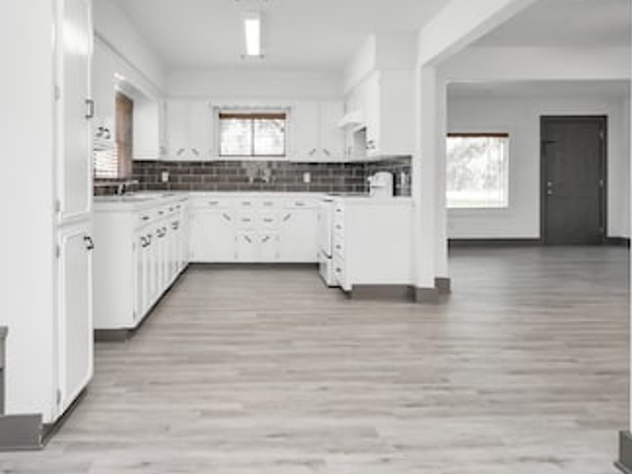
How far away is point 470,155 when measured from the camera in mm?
11263

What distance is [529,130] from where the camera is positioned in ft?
36.6

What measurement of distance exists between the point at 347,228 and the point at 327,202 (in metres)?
0.97

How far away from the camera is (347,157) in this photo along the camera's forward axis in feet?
28.0

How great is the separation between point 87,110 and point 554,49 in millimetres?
5611

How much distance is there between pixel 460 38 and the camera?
4.87m

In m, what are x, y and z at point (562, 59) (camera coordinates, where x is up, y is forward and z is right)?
(1.99, 7.01, 2.73)

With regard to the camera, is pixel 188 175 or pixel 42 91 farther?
pixel 188 175

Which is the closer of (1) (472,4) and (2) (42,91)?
(2) (42,91)

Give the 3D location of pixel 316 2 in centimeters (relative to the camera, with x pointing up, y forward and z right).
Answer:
(193, 497, 0)

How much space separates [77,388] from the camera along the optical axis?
319 cm

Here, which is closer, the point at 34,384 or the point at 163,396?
the point at 34,384

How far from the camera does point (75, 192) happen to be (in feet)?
10.0

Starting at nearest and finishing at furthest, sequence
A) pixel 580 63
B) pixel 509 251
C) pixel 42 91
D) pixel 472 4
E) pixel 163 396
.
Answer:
pixel 42 91
pixel 163 396
pixel 472 4
pixel 580 63
pixel 509 251

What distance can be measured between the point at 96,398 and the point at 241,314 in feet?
7.34

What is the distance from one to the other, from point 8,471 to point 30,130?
56.8 inches

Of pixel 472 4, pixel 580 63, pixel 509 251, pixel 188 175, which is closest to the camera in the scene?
pixel 472 4

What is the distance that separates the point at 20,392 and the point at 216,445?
0.92 meters

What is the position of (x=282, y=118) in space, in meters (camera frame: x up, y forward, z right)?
(1.69, 8.69, -0.48)

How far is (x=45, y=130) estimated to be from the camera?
2.70 meters

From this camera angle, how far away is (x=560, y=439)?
3.08 m

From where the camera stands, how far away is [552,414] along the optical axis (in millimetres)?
3401

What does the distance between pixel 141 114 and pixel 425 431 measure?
5886 mm
